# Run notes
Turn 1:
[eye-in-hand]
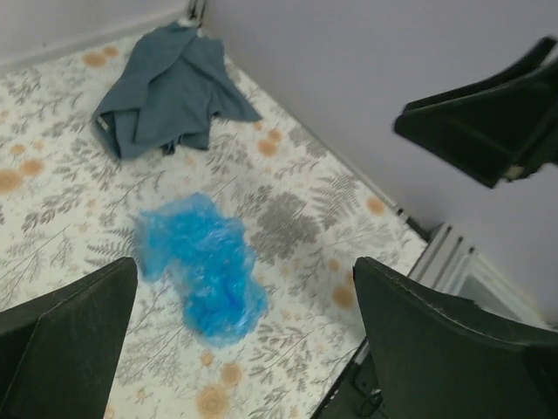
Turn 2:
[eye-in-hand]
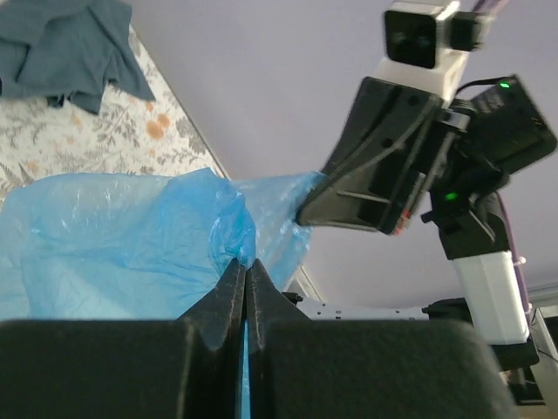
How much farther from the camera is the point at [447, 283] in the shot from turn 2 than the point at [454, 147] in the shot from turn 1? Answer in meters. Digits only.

0.559

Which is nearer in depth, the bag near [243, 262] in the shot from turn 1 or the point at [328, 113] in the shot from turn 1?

bag near [243, 262] in the shot from turn 1

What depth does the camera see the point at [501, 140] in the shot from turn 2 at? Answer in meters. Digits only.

0.308

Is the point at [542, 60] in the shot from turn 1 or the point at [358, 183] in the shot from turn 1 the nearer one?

point at [542, 60] in the shot from turn 1

